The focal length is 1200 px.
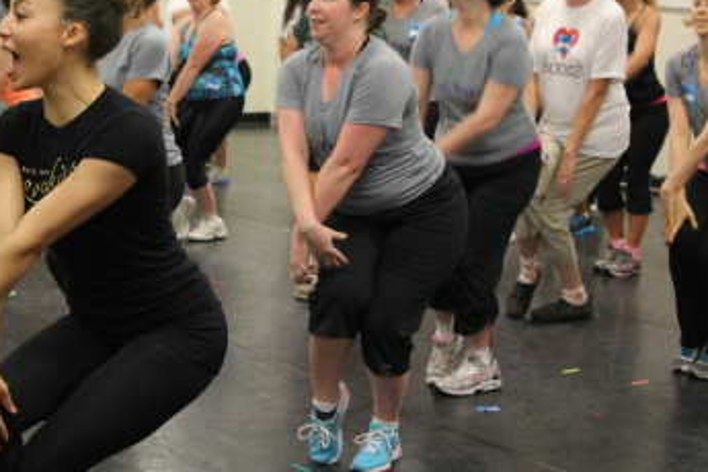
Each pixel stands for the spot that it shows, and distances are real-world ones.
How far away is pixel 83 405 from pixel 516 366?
2857 mm

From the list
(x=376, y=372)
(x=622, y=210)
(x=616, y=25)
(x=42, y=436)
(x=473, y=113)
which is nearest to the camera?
(x=42, y=436)

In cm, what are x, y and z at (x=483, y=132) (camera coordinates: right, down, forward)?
(46, -37, 436)

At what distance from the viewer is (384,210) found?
3706 millimetres

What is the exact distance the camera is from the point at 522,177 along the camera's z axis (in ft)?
14.9

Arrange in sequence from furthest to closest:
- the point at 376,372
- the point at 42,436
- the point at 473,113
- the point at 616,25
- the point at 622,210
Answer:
the point at 622,210, the point at 616,25, the point at 473,113, the point at 376,372, the point at 42,436

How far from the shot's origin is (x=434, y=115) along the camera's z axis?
22.1 feet

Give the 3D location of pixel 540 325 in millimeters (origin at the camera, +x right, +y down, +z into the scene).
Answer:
(871, 415, 5740)

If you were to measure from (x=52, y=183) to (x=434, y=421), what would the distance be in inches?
85.5

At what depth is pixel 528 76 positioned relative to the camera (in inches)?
174

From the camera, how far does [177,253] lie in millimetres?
2737

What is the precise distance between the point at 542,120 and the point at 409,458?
228 cm

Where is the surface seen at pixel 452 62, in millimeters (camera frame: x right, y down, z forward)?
(362, -639, 4435)

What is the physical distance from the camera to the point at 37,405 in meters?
2.57

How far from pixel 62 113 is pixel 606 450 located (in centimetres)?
239

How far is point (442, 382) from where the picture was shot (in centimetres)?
466

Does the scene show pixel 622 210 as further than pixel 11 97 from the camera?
Yes

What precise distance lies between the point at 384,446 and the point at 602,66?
242 cm

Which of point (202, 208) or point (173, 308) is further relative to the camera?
point (202, 208)

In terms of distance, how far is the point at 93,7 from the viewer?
8.56ft

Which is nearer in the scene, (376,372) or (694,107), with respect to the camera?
(376,372)

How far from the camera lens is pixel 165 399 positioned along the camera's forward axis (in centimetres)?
262

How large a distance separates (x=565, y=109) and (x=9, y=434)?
3.70m
